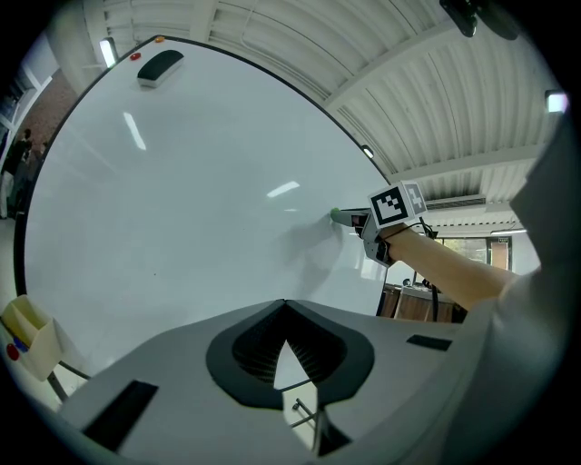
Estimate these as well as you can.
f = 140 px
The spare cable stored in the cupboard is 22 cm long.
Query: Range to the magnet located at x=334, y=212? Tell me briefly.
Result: 34.4 centimetres or so.
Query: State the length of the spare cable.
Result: 22 cm
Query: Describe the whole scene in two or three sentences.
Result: A wide fisheye view shows a large, mostly blank white board in a room with a white ribbed ceiling. A person's arm reaches in from the right, with a device bearing a black-and-white square marker at the hand. Dark gripper fingers are visible at the bottom, and a light-coloured container sits at the lower left.
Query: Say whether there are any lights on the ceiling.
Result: Yes, there are bright lights on the ceiling.
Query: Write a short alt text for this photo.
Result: Fisheye view of an arm with a marker-tagged device reaching toward a large whiteboard.
